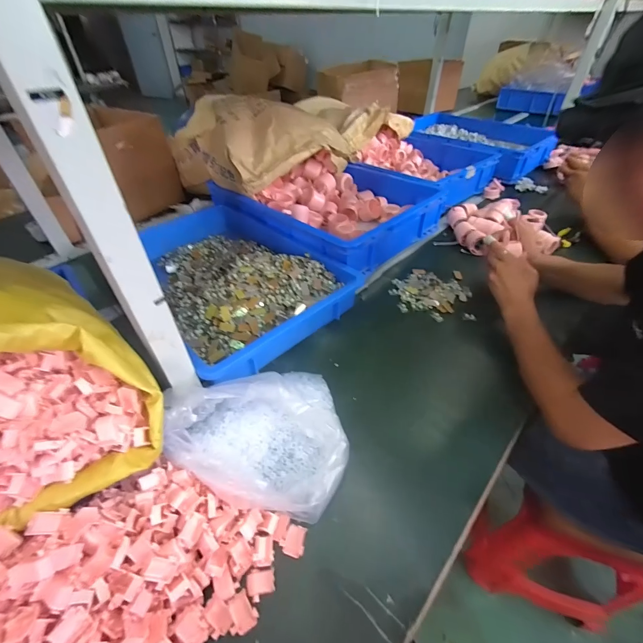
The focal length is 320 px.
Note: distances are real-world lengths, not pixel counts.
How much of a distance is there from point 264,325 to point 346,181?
635mm

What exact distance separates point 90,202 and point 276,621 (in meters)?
0.47

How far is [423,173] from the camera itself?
3.621ft

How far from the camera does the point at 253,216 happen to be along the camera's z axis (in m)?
0.91

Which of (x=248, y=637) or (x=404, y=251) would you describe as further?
(x=404, y=251)

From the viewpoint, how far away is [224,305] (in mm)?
643

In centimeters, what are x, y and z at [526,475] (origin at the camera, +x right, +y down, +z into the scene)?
(47.6, 35.9, 75.2)

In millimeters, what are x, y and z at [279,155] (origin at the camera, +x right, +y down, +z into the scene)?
(-110, -435, 848)

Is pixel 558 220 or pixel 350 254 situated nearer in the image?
pixel 350 254

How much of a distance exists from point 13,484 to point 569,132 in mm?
694

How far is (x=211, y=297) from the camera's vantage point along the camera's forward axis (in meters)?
0.66

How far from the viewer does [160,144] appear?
1019 mm

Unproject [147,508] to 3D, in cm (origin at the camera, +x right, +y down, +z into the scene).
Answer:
(-20.7, 22.3, 38.4)

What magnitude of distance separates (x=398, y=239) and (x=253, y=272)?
1.229 ft

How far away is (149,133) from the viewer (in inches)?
38.75

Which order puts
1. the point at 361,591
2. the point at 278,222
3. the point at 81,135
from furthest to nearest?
the point at 278,222, the point at 361,591, the point at 81,135

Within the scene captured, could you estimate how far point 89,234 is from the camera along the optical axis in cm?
31.2

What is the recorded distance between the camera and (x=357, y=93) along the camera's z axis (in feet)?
5.19

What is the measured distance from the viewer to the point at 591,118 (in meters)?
0.32

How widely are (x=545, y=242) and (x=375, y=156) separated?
2.095ft

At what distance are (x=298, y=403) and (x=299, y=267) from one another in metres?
0.34

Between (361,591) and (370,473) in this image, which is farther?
(370,473)

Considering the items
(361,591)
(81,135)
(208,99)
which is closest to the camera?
(81,135)
